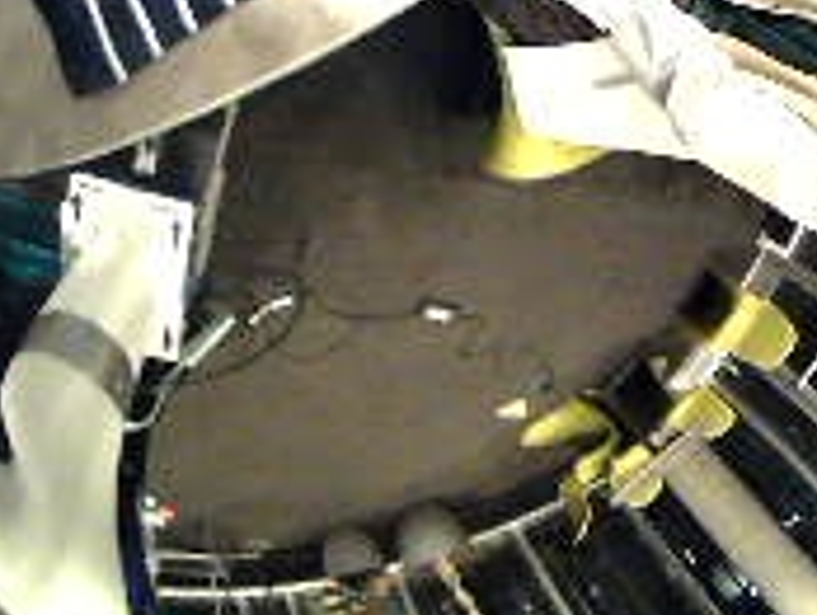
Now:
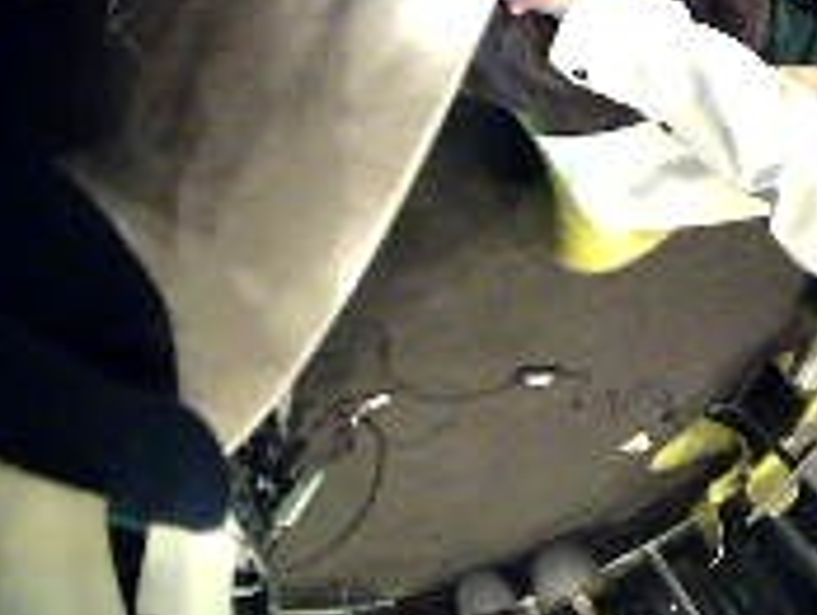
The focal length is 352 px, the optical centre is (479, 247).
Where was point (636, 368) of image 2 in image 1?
[526, 327]
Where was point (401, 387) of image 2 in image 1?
[309, 291]
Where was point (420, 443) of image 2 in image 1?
[315, 360]
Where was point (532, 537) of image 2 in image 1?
[406, 495]
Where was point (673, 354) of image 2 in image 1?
[561, 323]
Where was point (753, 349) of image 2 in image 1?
[631, 344]
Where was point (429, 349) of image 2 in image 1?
[345, 257]
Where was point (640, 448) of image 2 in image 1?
[518, 415]
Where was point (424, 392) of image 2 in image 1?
[330, 303]
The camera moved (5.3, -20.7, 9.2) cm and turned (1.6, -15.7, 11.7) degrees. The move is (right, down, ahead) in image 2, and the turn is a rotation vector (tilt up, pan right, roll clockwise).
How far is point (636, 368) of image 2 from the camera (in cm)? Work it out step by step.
In image 1: (526, 327)
Lens distortion: too large to triangulate
Depth ≈ 146.2 cm
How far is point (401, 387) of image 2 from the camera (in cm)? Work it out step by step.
In image 1: (309, 291)
Lens distortion: too large to triangulate
Depth ≈ 113.6 cm
